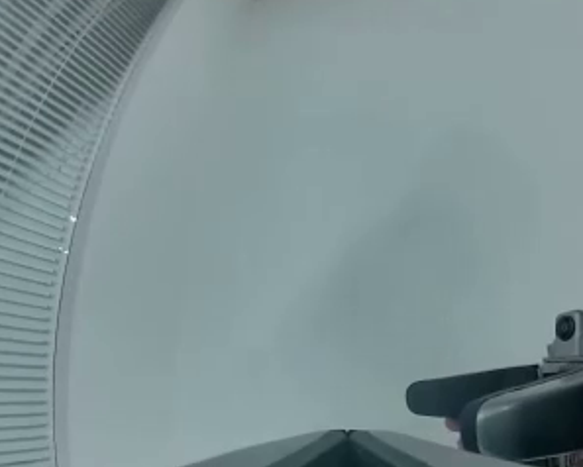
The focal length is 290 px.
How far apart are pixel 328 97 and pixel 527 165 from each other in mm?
545

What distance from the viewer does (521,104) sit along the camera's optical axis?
0.551 meters

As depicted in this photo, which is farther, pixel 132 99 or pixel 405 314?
pixel 132 99

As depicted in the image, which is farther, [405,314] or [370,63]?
[370,63]

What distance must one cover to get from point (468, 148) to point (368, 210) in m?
0.267

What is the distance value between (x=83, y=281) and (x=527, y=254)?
89.7cm

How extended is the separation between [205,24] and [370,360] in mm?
1215

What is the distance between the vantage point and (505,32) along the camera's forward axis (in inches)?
25.05

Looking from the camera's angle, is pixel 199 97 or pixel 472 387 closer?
pixel 472 387

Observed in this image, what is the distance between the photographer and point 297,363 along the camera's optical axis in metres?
0.592

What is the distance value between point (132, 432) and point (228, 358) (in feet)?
0.963

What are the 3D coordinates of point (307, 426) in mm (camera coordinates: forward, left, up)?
(534, -19, -398)

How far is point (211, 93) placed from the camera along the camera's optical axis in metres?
1.018

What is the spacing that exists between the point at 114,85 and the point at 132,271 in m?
0.466

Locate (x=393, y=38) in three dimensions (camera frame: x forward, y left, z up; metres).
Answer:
(0.804, -0.279, 0.604)

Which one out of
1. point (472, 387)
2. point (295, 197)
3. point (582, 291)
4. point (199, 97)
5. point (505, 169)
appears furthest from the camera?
point (199, 97)

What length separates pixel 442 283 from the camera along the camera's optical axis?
51.0 cm

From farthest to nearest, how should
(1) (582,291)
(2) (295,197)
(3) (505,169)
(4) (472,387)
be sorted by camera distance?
(2) (295,197) > (3) (505,169) > (1) (582,291) > (4) (472,387)

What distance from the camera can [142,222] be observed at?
29.08 inches

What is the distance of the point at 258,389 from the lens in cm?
61.4

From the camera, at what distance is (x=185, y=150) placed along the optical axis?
89.6cm

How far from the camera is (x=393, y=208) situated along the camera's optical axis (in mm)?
611

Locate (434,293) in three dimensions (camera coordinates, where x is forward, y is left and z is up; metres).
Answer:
(0.511, -0.271, -0.110)
